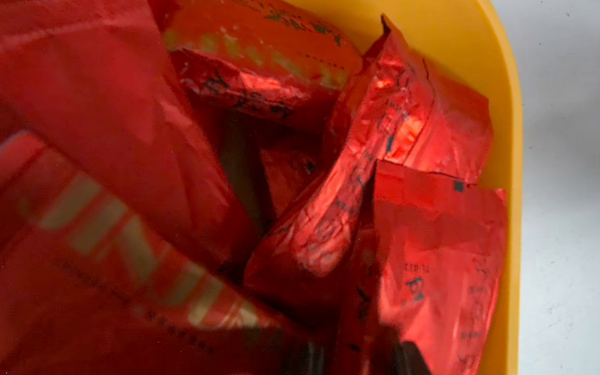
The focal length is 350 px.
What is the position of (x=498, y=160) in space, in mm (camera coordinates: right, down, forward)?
(74, -9, 119)

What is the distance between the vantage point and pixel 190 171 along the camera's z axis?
9.7 centimetres

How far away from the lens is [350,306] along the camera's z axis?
95mm

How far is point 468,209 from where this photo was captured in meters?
0.105

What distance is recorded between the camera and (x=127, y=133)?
3.42 inches

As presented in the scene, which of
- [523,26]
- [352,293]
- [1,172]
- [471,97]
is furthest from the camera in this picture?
[523,26]

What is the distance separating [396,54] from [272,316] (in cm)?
7.6

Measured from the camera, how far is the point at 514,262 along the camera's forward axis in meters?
0.112

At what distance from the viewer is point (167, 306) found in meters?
0.082

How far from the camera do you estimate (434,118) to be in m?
0.101

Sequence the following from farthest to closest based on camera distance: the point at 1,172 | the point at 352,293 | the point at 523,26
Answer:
the point at 523,26
the point at 352,293
the point at 1,172

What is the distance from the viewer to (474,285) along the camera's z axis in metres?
0.103

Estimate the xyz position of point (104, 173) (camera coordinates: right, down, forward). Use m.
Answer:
(-0.041, -0.003, 0.084)

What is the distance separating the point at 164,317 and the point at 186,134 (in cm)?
4.1

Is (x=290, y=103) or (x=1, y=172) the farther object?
(x=290, y=103)

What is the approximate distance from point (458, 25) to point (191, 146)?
0.103 metres

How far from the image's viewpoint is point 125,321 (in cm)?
7.9

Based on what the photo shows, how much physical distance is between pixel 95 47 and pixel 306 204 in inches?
2.26

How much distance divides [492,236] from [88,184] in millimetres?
109

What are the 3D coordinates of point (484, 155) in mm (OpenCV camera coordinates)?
(65, -11, 113)

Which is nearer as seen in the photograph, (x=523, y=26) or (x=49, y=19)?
(x=49, y=19)

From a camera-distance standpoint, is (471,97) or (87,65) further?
(471,97)

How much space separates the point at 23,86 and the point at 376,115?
0.075m
